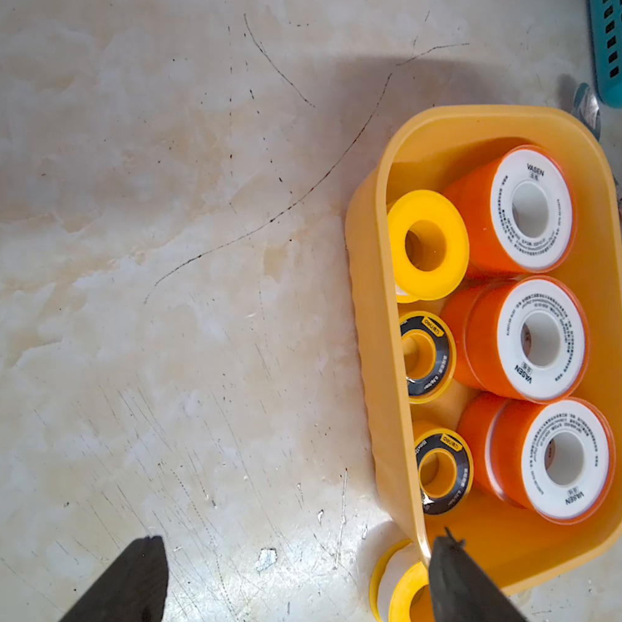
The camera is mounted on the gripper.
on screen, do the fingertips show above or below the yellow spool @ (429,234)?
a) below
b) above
a
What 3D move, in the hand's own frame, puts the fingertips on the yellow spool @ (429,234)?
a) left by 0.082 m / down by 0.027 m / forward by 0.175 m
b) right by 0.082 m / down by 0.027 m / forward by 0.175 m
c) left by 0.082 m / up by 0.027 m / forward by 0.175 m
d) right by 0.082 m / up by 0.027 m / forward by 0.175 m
d
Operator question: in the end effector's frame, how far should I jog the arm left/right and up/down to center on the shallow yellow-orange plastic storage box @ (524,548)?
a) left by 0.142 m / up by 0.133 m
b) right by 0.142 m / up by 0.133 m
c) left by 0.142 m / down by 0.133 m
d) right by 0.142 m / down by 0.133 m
d
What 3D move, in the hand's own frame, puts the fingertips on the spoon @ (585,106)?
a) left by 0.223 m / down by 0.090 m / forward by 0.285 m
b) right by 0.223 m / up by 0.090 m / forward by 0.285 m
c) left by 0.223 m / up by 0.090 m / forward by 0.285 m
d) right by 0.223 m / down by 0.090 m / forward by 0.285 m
b
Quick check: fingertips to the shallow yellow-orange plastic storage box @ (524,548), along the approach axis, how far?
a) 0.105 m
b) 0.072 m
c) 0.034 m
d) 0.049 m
a
